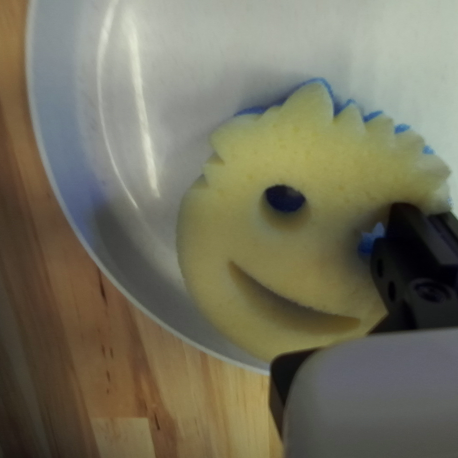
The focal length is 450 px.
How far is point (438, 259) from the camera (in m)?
0.12
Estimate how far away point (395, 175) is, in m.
0.14
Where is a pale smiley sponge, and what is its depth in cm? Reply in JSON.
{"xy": [275, 267], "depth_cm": 16.6}
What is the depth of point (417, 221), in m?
0.14
